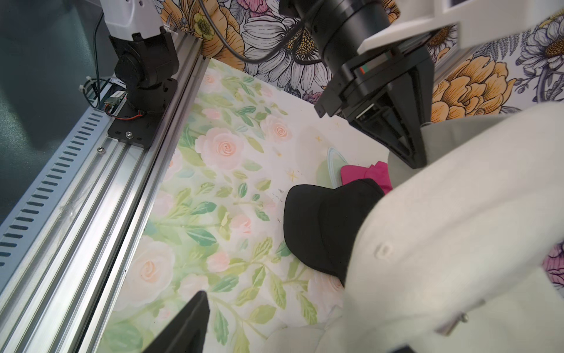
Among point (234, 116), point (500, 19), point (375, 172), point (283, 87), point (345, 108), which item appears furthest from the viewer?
point (283, 87)

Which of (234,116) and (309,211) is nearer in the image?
(309,211)

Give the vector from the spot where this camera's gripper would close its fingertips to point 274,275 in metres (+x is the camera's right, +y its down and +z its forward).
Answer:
(-0.004, 0.111, 0.281)

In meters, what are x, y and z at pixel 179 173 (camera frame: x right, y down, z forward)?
(-0.193, -0.021, 0.388)

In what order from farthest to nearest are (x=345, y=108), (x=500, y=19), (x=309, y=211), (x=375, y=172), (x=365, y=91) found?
(x=375, y=172), (x=309, y=211), (x=345, y=108), (x=365, y=91), (x=500, y=19)

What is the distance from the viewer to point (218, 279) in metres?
0.34

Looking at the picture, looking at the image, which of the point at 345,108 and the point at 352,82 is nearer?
the point at 352,82

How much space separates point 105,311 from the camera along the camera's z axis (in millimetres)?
266

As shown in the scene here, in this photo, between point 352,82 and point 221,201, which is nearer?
point 352,82

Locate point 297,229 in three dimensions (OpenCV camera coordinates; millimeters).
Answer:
(42, 86, 400)

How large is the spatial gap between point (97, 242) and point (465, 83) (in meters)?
0.92

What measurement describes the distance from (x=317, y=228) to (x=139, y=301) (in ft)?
1.04

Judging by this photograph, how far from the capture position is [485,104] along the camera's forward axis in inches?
20.29

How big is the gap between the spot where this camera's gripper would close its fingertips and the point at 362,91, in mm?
149

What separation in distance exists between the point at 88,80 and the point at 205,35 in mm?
332

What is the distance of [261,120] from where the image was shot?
1.799ft

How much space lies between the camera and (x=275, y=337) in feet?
1.09

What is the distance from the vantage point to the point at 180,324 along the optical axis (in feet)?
0.23

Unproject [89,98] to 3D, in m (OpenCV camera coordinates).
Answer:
(-0.360, -0.154, 0.378)

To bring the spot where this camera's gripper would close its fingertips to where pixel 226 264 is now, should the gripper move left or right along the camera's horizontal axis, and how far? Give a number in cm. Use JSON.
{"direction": "left", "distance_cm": 9.0}

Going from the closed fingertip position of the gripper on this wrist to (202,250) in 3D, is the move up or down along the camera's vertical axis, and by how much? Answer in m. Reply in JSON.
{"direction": "down", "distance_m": 0.056}

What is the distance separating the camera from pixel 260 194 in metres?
0.44

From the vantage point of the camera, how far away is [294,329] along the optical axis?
0.35m

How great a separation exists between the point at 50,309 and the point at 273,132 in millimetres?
493

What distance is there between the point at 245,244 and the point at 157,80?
0.32 m

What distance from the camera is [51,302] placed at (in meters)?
0.25

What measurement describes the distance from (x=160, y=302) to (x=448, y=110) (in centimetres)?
83.8
